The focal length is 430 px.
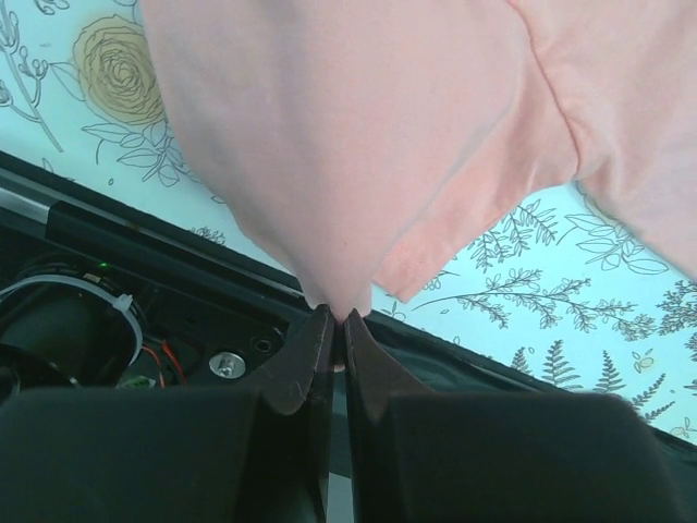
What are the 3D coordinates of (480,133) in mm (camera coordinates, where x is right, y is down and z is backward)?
(56, -53, -170)

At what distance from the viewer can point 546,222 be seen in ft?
0.63

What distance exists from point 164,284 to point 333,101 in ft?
0.41

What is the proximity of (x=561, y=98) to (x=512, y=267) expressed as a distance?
0.256ft

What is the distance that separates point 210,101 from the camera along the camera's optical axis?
0.530 feet

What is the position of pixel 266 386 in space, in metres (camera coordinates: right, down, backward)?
(-0.014, 0.023, -0.081)

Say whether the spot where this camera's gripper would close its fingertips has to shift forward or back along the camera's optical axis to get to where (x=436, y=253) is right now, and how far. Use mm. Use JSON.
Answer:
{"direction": "forward", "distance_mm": 50}

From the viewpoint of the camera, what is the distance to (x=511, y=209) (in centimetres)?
18.7

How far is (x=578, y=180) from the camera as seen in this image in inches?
7.19

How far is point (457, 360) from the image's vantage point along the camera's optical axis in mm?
240

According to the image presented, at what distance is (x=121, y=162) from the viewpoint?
182mm

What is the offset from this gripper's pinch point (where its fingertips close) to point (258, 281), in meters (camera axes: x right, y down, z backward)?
(-0.040, -0.010, -0.067)

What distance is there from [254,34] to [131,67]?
2.01 inches

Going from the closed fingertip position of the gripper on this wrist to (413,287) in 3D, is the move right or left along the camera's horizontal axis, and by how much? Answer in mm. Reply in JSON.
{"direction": "right", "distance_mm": 37}

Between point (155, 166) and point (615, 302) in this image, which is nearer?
point (155, 166)

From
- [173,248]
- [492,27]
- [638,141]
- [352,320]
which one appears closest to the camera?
[352,320]

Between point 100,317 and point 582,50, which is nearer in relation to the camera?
point 582,50

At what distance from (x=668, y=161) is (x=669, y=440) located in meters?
0.20

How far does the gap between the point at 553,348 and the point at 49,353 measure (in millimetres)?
241

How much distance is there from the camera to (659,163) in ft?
0.58

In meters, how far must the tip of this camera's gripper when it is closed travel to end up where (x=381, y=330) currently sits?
0.09

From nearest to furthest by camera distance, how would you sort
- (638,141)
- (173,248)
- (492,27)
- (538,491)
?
(538,491)
(492,27)
(638,141)
(173,248)

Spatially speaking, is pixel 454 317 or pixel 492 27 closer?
pixel 492 27

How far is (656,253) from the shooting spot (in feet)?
0.66

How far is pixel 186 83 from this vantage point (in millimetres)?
158

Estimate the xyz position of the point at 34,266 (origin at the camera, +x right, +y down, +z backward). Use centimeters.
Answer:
(-14.9, 0.0, -20.6)
